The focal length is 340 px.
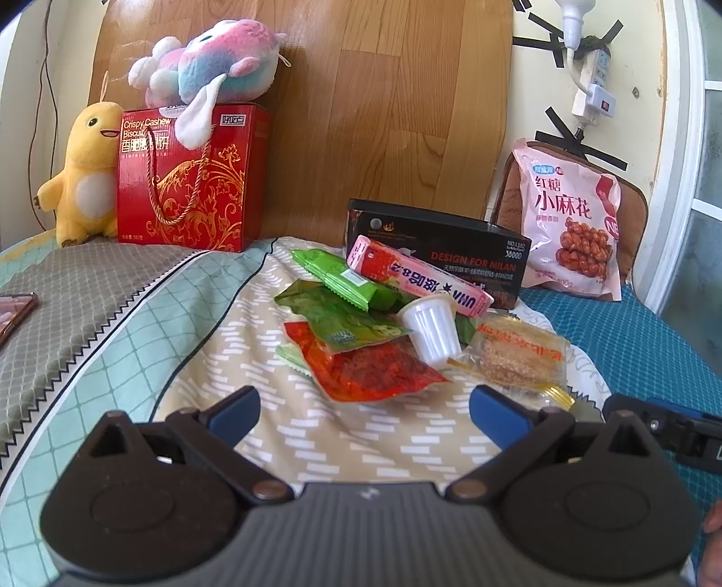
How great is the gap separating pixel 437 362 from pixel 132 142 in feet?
1.516

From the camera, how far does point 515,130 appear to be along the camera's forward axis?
1.506ft

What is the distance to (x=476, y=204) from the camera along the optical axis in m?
0.514

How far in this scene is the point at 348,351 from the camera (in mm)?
190

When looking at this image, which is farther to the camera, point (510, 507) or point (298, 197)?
point (298, 197)

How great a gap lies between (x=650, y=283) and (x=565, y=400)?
58.5 cm

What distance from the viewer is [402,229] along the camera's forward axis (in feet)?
1.035

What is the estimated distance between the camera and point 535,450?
7.0 cm

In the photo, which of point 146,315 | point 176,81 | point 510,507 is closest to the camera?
point 510,507

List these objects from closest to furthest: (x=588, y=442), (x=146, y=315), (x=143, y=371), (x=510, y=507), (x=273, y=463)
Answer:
1. (x=510, y=507)
2. (x=588, y=442)
3. (x=273, y=463)
4. (x=143, y=371)
5. (x=146, y=315)

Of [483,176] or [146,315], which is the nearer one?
[146,315]

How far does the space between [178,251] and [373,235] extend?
0.242m

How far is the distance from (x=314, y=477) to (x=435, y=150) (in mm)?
468

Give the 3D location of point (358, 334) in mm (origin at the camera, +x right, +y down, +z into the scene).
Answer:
(-7, 15, 204)

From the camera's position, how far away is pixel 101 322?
20.1 cm

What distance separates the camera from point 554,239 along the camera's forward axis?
0.424 m

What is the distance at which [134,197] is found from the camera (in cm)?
36.1

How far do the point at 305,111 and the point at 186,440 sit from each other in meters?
0.487

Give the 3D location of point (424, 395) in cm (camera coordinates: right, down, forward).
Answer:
(3.5, 5.5, 20.8)

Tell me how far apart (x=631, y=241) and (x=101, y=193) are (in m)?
0.956

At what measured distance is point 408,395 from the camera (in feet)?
0.673

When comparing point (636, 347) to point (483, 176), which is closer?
point (636, 347)

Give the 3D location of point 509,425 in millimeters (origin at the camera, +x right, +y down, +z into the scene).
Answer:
(47, 39, 102)
